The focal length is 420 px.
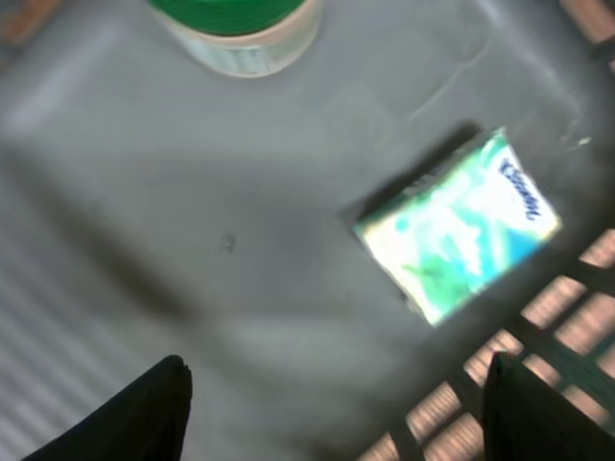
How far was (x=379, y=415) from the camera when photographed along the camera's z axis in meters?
0.204

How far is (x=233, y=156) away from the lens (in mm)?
192

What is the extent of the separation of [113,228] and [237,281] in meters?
0.062

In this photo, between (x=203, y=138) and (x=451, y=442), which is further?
(x=203, y=138)

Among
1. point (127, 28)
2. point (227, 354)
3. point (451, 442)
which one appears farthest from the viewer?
point (227, 354)

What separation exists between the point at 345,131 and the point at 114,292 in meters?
0.133

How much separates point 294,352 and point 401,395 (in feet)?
0.188

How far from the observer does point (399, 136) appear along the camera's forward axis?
0.190 m

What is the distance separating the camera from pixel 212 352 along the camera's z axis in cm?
20.5

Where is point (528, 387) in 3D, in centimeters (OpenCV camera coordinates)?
(3.9, 2.8, 7.2)

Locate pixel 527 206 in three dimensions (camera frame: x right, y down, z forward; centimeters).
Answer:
(9.1, -1.0, 16.8)

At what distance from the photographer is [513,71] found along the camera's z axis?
185mm

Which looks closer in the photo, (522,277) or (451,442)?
(451,442)

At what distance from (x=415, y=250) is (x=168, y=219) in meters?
0.113

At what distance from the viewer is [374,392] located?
0.205 m

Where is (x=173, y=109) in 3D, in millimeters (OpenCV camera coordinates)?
(-60, -54, 189)

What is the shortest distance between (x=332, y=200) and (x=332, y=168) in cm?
1.5

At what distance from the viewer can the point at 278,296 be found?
0.201 m

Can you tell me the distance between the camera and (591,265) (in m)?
0.173

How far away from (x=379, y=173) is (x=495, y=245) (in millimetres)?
60

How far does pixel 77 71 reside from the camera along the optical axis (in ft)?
0.606

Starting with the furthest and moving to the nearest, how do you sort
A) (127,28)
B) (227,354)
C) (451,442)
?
(227,354) > (127,28) > (451,442)

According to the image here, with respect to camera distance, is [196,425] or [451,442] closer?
[451,442]
